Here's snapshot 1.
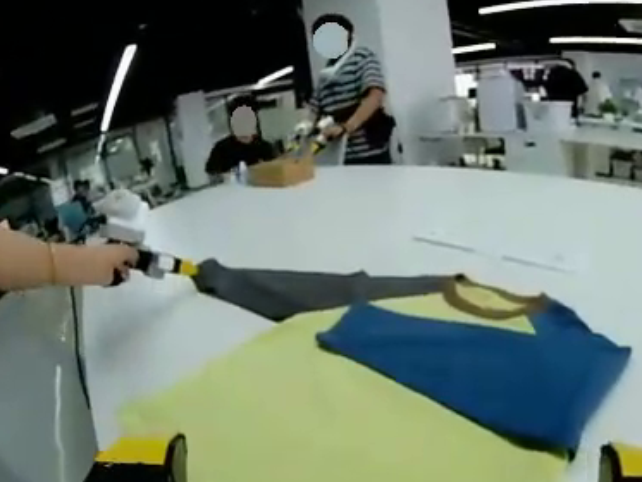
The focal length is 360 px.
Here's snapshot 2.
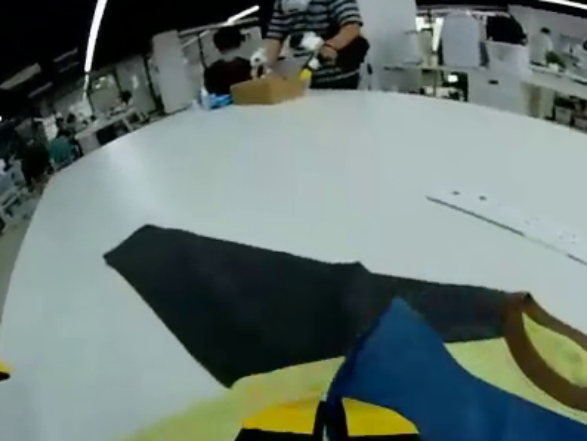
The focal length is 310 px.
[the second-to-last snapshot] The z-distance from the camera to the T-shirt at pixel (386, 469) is 0.7 feet.
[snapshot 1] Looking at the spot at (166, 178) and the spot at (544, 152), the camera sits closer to the spot at (544, 152).
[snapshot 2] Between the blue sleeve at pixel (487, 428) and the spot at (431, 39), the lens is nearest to the blue sleeve at pixel (487, 428).
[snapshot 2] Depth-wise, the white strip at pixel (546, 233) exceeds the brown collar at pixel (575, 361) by 0.4 feet.
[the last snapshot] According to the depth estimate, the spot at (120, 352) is 0.7 feet from the camera.
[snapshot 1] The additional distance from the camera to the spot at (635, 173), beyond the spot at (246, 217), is 7.3 feet.
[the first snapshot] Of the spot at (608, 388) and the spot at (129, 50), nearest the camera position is the spot at (608, 388).
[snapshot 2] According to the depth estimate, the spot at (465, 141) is 1.7 feet from the camera.
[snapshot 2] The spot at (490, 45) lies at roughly 5.2 feet from the camera.
